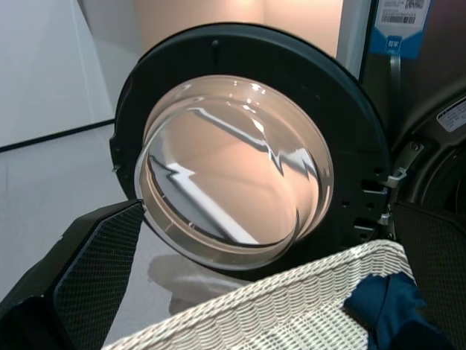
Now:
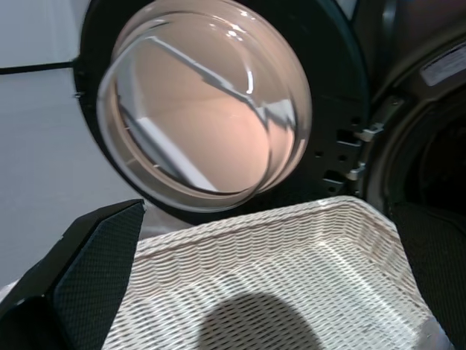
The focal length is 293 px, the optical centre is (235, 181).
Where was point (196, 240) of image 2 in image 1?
[234, 306]
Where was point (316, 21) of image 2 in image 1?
[325, 88]
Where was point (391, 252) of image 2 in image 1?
hidden
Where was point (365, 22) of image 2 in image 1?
[373, 78]
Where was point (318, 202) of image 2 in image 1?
[352, 251]
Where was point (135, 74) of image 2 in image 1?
[166, 150]
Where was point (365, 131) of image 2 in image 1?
[389, 178]
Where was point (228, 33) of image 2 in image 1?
[243, 108]
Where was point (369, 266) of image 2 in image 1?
hidden
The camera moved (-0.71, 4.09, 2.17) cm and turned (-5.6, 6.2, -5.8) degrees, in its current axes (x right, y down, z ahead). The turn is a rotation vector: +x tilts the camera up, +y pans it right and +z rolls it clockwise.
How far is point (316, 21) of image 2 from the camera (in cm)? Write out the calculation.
In image 1: (325, 88)
Lens distortion: small
Corrected for the turn = (325, 88) rotated by (5.6, -6.2, 5.8) degrees = (304, 67)
Disparity in y = 67 - 21 = 46 px
Pixels from centre = 67 - 181 = -114 px
Depth = (focal length * move down - pixels from centre * move ahead) / disparity = (293 * 4.09 - (-114) * 2.17) / 46 = (1198.37 - (-247.38)) / 46 = 1445.75 / 46 = 31.4 cm
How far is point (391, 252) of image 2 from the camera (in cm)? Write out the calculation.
In image 1: hidden, so can't triangulate
Depth: about 40.1 cm
